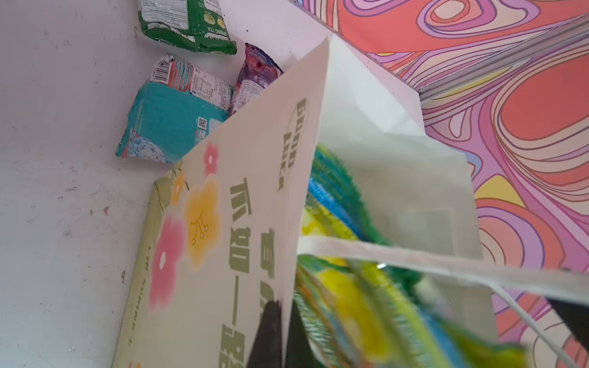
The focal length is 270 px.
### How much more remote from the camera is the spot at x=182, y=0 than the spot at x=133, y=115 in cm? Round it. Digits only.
5

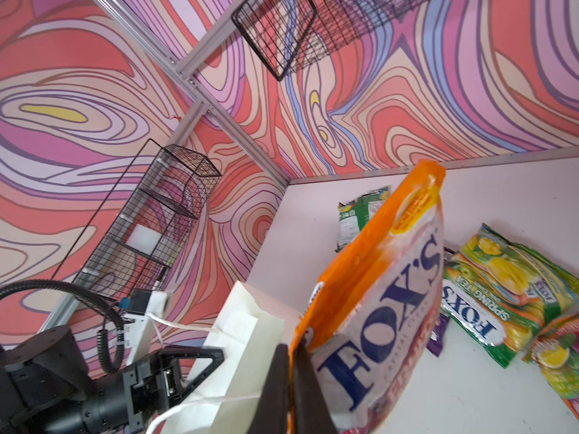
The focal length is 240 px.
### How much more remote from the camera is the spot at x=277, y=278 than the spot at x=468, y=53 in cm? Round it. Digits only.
30

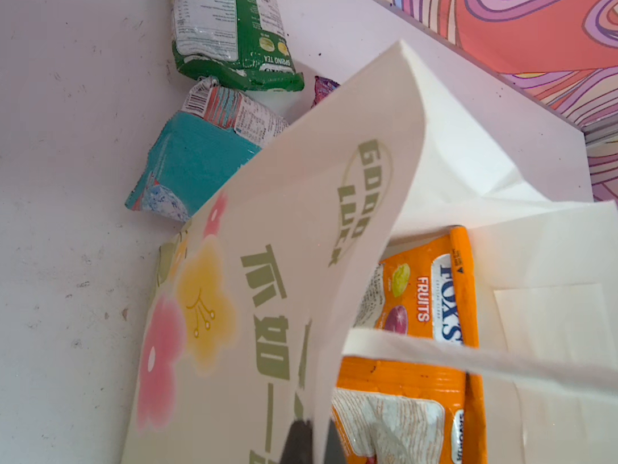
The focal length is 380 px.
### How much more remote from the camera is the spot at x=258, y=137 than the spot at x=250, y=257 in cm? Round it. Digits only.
19

